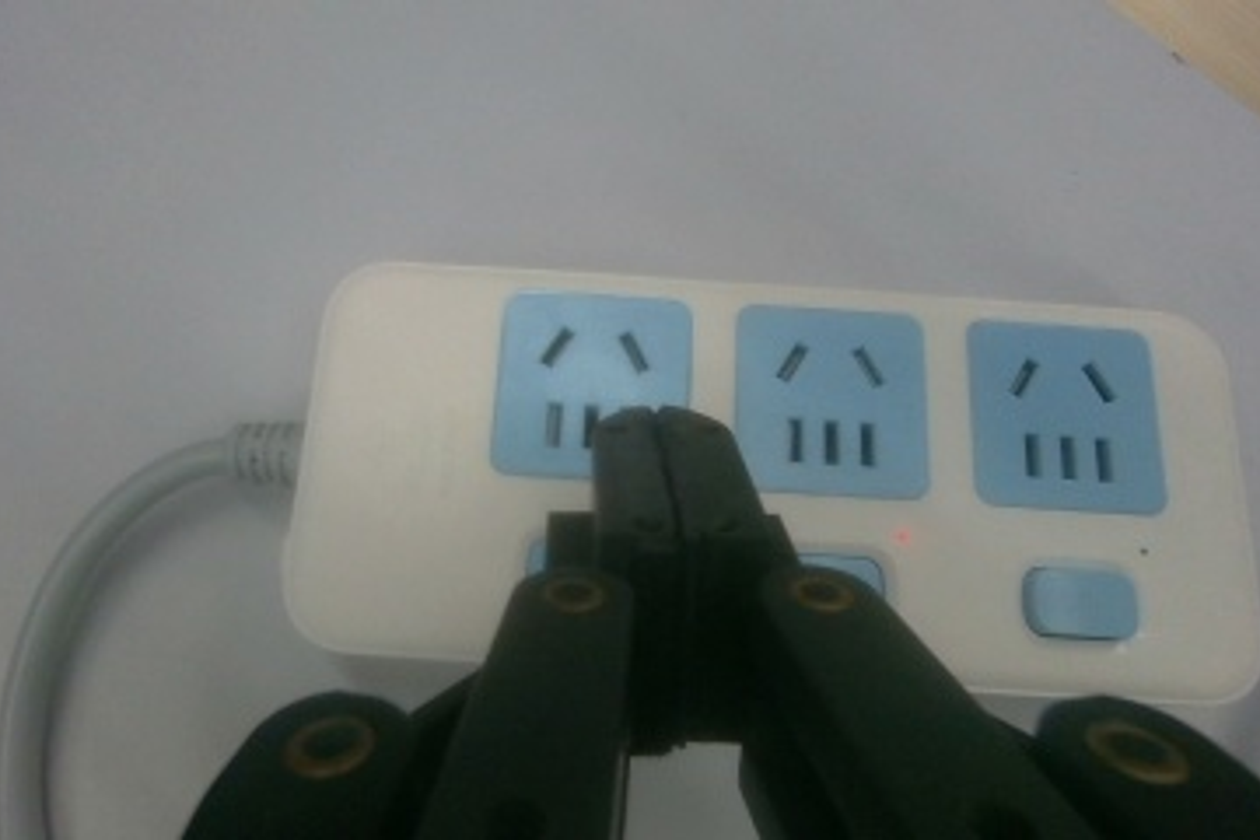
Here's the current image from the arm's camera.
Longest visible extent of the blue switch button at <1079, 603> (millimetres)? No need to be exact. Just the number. 19
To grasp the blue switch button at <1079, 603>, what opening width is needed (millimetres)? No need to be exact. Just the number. 12
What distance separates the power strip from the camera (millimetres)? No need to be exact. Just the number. 134
